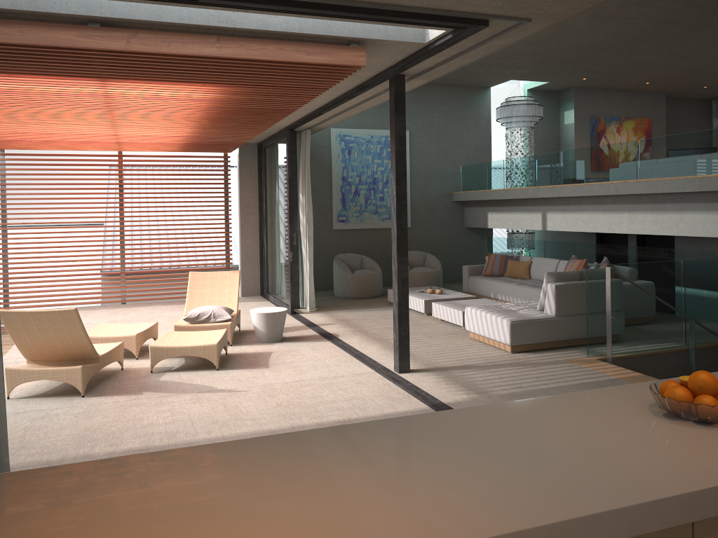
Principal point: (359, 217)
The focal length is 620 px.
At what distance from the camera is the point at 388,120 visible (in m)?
13.0

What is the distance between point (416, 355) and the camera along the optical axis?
22.5 ft

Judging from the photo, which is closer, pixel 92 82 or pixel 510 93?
pixel 92 82

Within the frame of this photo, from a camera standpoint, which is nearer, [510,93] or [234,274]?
[234,274]

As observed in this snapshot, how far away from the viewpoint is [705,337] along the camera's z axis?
23.7 ft

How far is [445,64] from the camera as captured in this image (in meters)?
5.70

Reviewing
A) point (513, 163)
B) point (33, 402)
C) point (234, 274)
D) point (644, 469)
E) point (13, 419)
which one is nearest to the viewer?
point (644, 469)

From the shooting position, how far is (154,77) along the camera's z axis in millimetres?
5198

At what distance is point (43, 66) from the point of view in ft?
15.5

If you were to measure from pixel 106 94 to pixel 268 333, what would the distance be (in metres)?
3.42

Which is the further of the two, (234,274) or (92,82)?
(234,274)

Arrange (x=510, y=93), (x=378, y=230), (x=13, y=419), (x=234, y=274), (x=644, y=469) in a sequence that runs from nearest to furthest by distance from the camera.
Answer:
(x=644, y=469) → (x=13, y=419) → (x=234, y=274) → (x=378, y=230) → (x=510, y=93)

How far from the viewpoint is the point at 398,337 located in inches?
240

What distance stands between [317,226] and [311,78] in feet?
23.9

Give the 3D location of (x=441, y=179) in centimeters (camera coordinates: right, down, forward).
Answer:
(178, -81, 1340)

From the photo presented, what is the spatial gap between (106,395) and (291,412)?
1828 millimetres

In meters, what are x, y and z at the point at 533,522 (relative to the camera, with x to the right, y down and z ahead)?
(0.40, 0.70, 1.42)

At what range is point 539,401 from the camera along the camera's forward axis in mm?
2303

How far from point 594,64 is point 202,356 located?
30.2ft

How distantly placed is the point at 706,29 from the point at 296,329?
768 cm

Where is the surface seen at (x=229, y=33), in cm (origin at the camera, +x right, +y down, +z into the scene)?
(-96, -136, 461)

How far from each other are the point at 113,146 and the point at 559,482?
32.8 feet

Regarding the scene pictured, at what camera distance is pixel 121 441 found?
4471 millimetres
